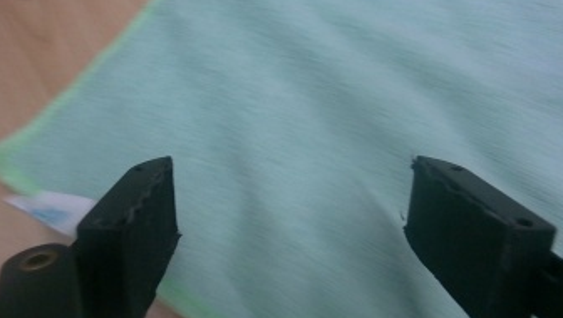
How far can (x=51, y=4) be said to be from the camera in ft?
0.614

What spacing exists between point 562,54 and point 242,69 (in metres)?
0.131

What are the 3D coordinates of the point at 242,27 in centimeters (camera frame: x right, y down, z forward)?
(-1.9, -6.2, 17.0)

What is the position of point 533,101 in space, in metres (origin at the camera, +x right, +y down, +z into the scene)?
(0.096, -0.022, 0.144)

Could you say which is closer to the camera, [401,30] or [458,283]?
[458,283]

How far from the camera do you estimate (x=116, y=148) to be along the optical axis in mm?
144

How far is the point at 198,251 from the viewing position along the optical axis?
12.3cm

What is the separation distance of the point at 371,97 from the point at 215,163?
0.067 m

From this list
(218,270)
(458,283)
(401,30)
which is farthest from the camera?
(401,30)

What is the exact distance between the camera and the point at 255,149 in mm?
140

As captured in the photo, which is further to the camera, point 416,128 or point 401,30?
point 401,30

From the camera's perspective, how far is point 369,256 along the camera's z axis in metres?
0.120

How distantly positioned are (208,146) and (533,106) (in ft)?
0.410

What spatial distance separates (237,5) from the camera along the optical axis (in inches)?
6.97

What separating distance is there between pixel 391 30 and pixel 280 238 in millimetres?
105

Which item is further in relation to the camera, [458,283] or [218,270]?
[218,270]

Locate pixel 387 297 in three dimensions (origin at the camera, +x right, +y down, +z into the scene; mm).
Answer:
(33, 43, 114)

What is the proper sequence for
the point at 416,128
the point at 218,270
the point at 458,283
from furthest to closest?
the point at 416,128, the point at 218,270, the point at 458,283

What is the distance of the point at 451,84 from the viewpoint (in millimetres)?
149

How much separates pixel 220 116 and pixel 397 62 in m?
0.078

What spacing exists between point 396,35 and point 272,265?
11.2 cm

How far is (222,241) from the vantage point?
0.125 metres

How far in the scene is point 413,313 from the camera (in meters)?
0.112
